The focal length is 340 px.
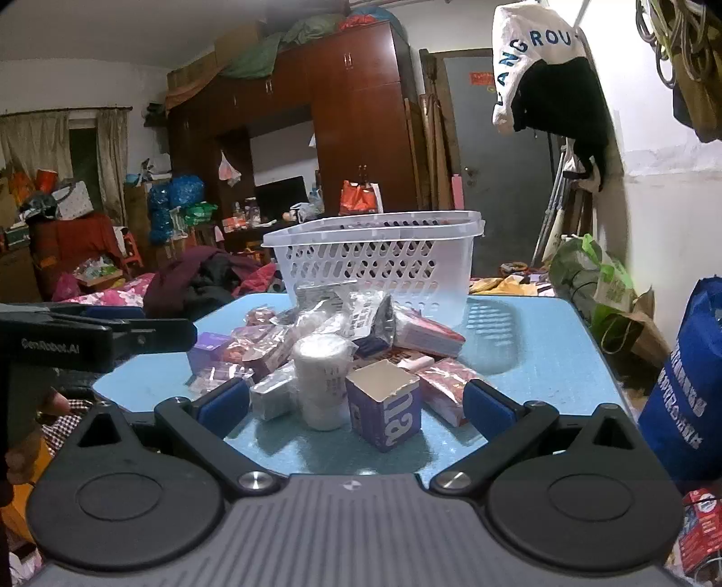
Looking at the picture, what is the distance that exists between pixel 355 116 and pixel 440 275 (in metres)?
2.430

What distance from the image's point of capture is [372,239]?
0.375m

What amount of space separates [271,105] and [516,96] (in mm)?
2330

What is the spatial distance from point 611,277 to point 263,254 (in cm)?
273.7

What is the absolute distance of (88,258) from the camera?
2351mm

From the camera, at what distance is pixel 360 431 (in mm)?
241

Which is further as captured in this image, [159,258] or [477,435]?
[159,258]

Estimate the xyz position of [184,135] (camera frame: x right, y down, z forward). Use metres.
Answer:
(-1.899, -1.839, 3.052)

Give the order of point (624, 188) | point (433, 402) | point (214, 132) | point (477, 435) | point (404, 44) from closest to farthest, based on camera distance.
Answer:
1. point (477, 435)
2. point (433, 402)
3. point (624, 188)
4. point (404, 44)
5. point (214, 132)

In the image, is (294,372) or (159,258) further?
(159,258)

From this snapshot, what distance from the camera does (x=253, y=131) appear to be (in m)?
3.042

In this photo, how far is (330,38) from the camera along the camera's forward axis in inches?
84.93

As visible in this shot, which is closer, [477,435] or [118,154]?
[477,435]

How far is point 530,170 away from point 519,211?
14.09 inches

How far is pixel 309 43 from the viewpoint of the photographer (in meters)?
2.227

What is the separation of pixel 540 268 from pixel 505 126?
0.846m

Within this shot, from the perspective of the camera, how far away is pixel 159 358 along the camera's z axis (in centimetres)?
41.0

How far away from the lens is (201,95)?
2794 millimetres

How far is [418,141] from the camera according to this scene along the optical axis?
2394 mm

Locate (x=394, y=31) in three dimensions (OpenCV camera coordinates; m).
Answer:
(0.301, -2.161, 2.039)

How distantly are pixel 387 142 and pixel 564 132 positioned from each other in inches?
62.18

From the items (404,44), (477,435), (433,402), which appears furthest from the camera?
(404,44)

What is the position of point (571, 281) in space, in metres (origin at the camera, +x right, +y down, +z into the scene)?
(0.686, -0.064, 0.920)
